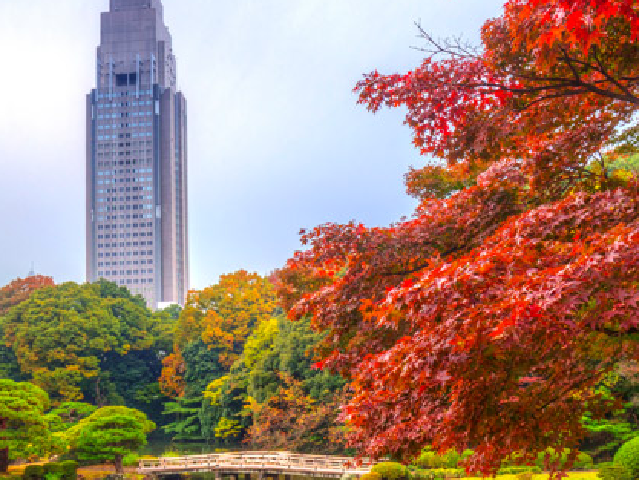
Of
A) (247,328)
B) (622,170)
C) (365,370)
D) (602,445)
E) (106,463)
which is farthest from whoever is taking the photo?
(247,328)

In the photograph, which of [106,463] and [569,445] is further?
[106,463]

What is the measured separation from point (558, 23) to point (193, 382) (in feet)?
103

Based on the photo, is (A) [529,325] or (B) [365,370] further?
(B) [365,370]

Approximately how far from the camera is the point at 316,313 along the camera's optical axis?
4.84m

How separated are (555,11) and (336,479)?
19.7 m

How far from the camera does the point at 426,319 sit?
3185 mm

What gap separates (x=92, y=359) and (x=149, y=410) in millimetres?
6106

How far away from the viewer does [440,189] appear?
12971 millimetres

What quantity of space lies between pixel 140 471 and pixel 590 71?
2058 cm

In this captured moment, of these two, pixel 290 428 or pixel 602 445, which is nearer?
pixel 602 445

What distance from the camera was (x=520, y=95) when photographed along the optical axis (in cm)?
479

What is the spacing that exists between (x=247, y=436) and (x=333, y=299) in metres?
24.6

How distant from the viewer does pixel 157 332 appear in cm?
3670

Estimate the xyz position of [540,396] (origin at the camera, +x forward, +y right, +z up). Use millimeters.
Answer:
(3870, 1292, -940)

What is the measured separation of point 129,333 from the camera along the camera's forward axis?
34.7m

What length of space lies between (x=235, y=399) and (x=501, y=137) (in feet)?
81.7

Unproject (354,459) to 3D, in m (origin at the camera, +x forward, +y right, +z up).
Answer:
(4.15, 0.22, -1.44)

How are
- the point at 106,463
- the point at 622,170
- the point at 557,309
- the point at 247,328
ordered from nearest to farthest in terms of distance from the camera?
1. the point at 557,309
2. the point at 622,170
3. the point at 106,463
4. the point at 247,328

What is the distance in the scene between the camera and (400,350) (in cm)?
332

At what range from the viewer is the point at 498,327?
107 inches

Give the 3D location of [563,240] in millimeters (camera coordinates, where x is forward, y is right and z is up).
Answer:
(3633, 1302, -20)

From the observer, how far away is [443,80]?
4.78m
